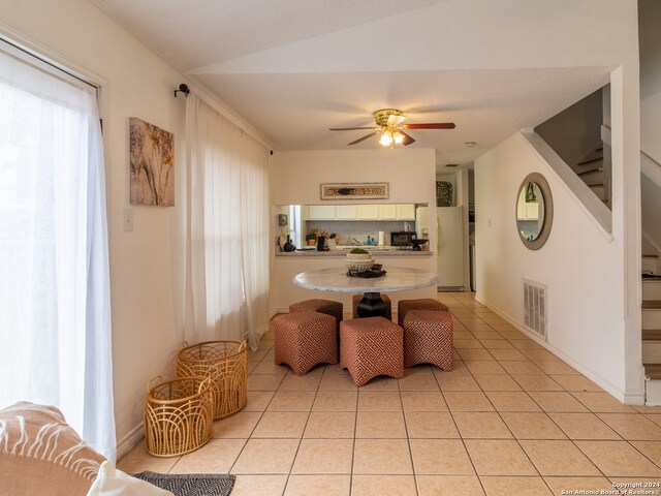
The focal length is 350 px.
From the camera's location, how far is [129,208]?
6.53 ft

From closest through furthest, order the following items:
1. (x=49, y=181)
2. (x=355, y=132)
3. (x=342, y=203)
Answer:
(x=49, y=181) → (x=355, y=132) → (x=342, y=203)

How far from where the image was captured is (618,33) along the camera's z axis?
96.1 inches

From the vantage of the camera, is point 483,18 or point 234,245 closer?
point 483,18

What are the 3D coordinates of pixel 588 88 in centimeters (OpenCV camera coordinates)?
(208, -129, 283)

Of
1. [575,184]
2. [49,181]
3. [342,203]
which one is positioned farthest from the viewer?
[342,203]

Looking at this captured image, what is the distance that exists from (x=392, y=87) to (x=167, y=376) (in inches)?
105

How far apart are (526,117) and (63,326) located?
406 centimetres

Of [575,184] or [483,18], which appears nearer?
[483,18]

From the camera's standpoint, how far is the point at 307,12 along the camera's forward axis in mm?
2209

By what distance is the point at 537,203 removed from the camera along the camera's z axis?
3643mm

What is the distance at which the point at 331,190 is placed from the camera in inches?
199

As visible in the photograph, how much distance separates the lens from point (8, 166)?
134cm

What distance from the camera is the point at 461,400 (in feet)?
8.12

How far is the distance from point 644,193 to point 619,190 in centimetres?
153

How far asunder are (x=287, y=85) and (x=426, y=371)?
2.60m

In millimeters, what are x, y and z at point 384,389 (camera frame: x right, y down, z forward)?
(414, 1077, 2686)

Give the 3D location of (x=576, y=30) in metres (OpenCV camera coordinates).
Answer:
(1.71, -1.51, 2.44)

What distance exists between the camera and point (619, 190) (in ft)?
8.02

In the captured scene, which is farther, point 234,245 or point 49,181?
point 234,245

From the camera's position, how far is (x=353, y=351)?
9.05ft

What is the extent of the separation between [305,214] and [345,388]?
357cm

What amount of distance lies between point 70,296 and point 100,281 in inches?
5.3
